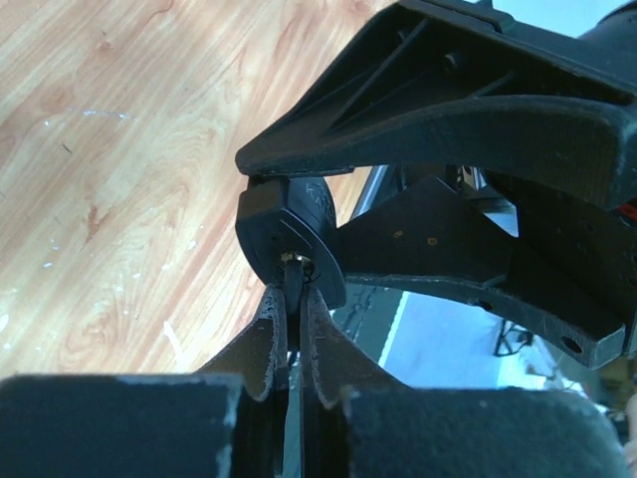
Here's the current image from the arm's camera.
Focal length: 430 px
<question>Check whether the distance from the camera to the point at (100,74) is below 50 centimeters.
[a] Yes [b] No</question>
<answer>a</answer>
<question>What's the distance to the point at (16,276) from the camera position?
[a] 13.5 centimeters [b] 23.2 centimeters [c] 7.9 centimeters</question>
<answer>b</answer>
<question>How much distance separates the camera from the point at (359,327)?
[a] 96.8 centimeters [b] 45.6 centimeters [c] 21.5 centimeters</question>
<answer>b</answer>
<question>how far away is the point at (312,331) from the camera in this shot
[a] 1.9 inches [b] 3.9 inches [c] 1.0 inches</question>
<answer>b</answer>
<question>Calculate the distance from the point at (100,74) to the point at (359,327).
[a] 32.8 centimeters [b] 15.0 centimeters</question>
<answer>a</answer>
